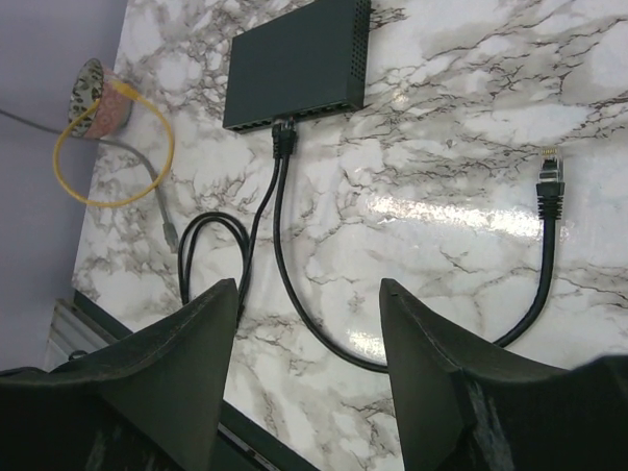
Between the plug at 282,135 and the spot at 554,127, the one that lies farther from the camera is the plug at 282,135.
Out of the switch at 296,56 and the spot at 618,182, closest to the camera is the spot at 618,182.
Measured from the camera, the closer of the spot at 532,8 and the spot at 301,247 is the spot at 532,8.
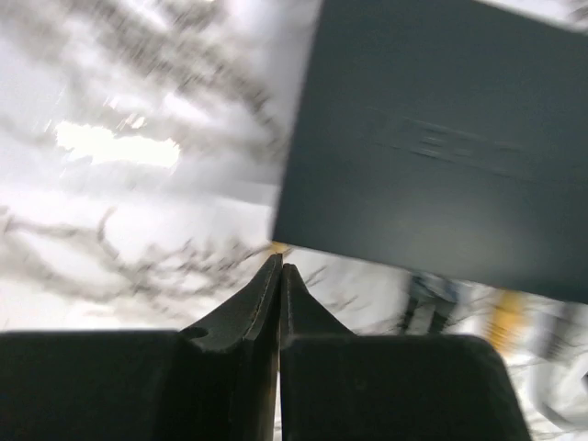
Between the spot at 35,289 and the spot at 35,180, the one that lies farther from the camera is the spot at 35,289.
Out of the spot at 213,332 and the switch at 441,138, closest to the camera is the spot at 213,332.
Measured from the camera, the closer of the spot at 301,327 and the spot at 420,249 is the spot at 301,327.
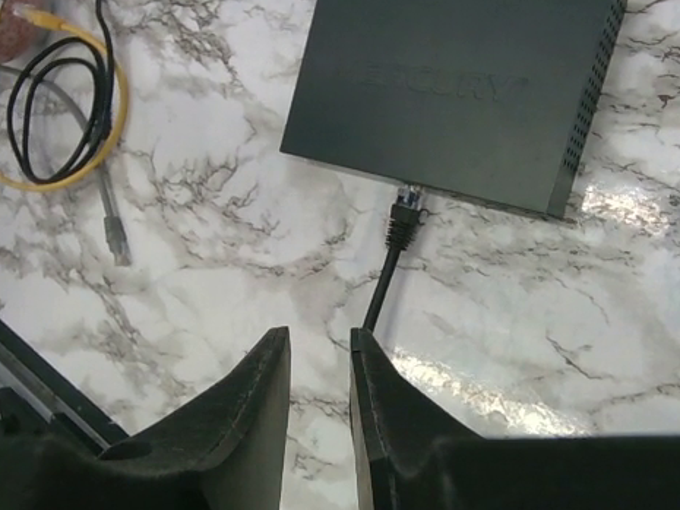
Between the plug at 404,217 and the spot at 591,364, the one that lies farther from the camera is the plug at 404,217.
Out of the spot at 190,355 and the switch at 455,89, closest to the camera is the switch at 455,89.
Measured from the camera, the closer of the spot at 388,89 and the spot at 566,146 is the spot at 566,146.
